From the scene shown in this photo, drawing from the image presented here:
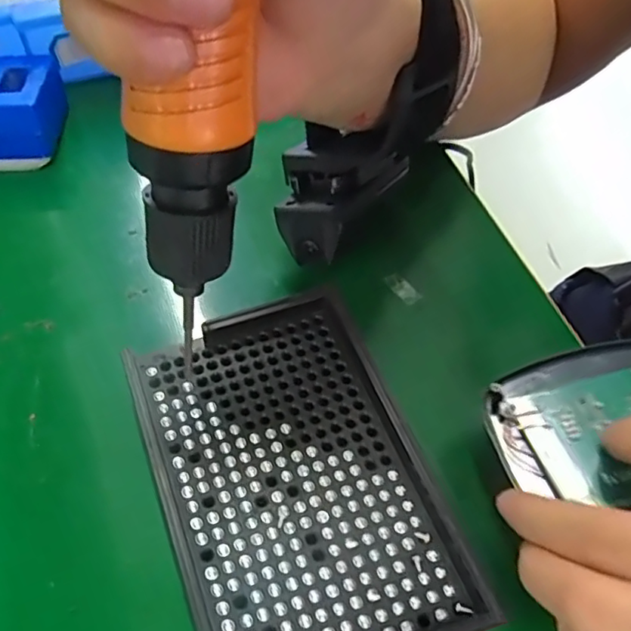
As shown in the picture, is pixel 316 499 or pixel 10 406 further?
pixel 10 406

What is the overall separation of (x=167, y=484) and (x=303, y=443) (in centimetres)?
5.2

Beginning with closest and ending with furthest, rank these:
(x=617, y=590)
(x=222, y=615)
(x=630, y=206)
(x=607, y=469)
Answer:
(x=617, y=590) → (x=222, y=615) → (x=607, y=469) → (x=630, y=206)

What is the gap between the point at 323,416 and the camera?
0.681ft

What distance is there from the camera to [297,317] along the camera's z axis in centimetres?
23.3

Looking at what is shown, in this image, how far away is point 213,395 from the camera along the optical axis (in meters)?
0.208

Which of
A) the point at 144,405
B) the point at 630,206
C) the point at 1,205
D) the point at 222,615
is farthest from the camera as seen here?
the point at 630,206

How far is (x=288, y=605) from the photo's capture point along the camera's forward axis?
0.540ft

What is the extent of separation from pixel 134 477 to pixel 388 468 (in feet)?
0.322

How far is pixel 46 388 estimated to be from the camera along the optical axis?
0.221 metres

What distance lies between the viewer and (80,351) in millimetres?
233

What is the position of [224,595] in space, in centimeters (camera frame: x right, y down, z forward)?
(-3.0, 9.2, 16.4)

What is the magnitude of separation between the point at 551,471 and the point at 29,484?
18.9 cm

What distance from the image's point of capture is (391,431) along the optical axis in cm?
20.6

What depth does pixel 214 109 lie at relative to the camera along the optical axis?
139 millimetres

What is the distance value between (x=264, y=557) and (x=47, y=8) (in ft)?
0.972

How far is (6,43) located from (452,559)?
13.22 inches

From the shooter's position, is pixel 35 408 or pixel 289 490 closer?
pixel 289 490

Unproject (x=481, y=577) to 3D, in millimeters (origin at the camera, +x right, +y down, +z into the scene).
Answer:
(53, 86, 175)

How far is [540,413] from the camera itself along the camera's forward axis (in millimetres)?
197

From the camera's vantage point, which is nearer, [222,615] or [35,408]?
[222,615]

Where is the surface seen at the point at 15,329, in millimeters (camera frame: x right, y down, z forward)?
(-138, 7, 236)

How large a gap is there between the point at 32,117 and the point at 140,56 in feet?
0.639
